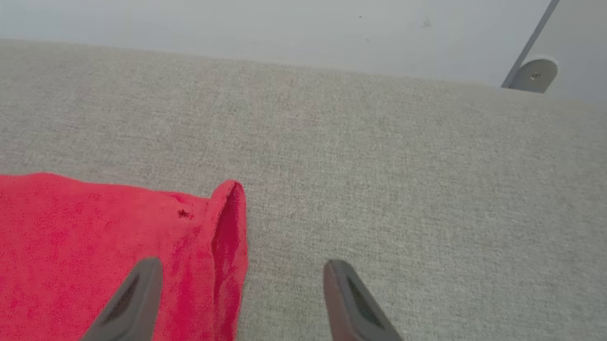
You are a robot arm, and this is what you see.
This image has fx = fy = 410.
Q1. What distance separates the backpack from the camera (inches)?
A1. not in this picture

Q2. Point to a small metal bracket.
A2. (531, 74)

